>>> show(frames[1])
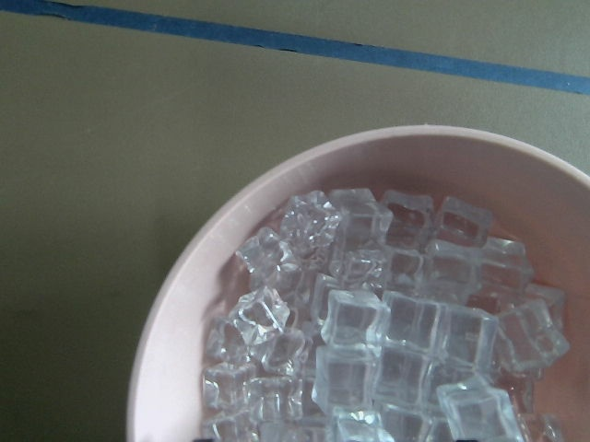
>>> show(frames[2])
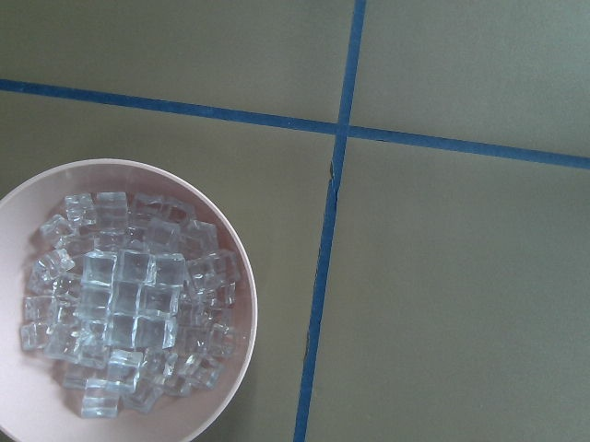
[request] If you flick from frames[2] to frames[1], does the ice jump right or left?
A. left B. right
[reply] B
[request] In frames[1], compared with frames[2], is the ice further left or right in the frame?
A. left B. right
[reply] B
